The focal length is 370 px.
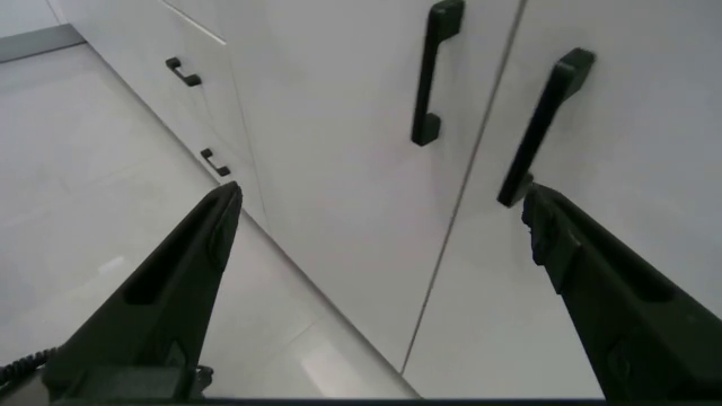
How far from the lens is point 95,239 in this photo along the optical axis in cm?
91.3

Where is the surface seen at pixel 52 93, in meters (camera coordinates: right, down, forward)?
(-1.098, -0.402, 1.310)

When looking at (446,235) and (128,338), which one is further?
(446,235)

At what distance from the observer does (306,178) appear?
51.4 centimetres

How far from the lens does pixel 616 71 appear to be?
0.533 feet

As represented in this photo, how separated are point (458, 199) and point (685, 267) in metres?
0.142

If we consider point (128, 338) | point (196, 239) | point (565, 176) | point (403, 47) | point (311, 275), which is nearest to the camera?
point (128, 338)

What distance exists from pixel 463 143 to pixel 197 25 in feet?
1.587

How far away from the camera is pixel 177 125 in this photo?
974 mm

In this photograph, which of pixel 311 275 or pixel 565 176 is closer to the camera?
pixel 565 176

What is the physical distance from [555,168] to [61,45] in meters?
1.950

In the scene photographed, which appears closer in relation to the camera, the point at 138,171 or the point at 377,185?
the point at 377,185

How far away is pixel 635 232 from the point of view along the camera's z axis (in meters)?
0.190

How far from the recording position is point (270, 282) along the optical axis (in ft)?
2.720

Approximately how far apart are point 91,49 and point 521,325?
1.860m

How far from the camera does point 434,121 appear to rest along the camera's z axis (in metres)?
0.258

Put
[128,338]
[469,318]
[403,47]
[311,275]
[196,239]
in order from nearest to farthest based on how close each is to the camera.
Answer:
[128,338] → [196,239] → [403,47] → [469,318] → [311,275]

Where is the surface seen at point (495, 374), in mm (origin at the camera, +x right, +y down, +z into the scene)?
(138, 170, 363)

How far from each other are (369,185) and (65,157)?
1.148 metres

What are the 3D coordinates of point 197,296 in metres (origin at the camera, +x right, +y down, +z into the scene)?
(-0.038, 0.022, 0.088)

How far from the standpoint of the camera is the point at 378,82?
0.301 meters

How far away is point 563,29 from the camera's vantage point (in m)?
0.172

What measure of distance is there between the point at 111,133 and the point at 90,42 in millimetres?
470
